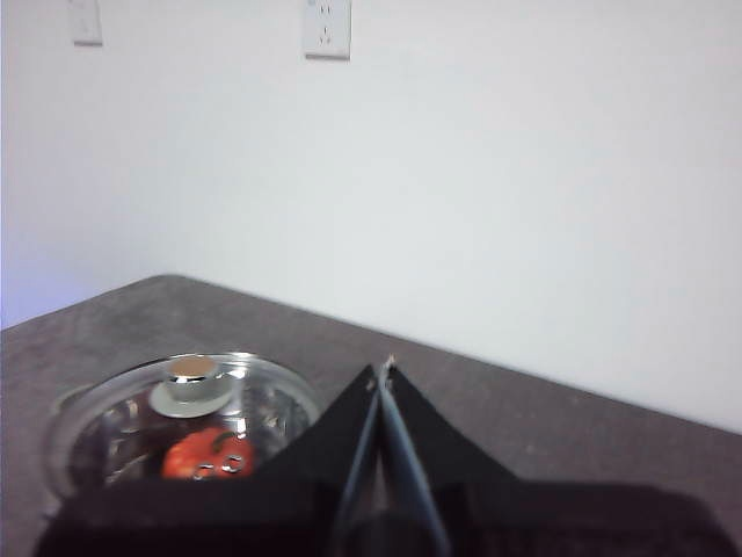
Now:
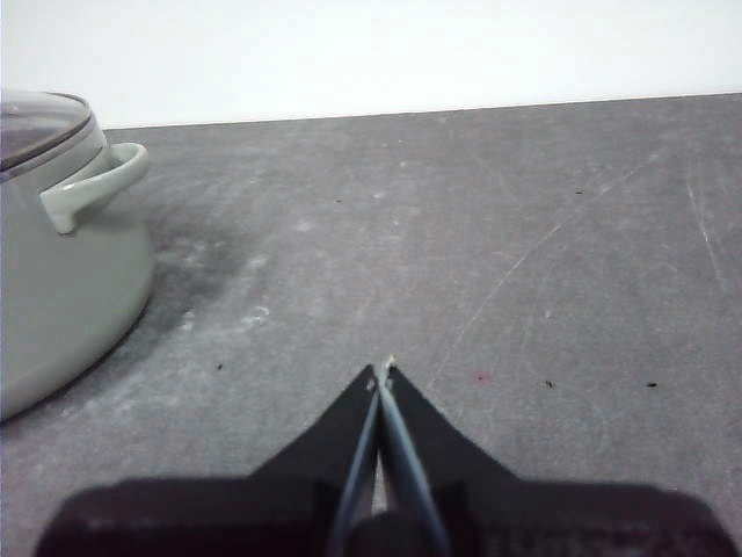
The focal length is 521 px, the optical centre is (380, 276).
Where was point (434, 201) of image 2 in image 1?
hidden
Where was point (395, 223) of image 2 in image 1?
hidden
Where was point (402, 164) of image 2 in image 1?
[530, 447]
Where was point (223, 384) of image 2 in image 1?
out of view
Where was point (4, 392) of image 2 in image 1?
out of view
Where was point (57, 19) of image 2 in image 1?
[297, 229]
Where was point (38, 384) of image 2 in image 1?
out of view
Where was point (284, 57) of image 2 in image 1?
[455, 303]
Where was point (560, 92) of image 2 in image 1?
[692, 406]
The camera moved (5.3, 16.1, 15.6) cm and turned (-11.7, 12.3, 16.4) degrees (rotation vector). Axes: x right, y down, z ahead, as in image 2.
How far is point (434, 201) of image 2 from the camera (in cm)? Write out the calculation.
Same point in image 1: hidden, so can't triangulate
Depth ≈ 49.4 cm
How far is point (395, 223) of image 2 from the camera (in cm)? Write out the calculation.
Same point in image 1: hidden, so can't triangulate
Depth ≈ 46.4 cm
